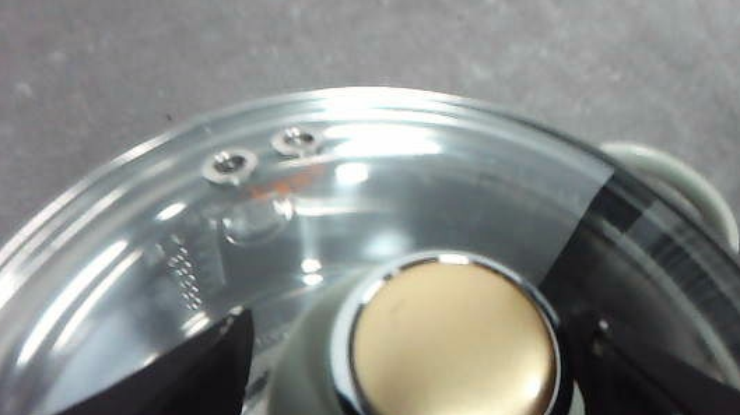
The lateral correction needed for the lid located at (x=263, y=206) is to the left.
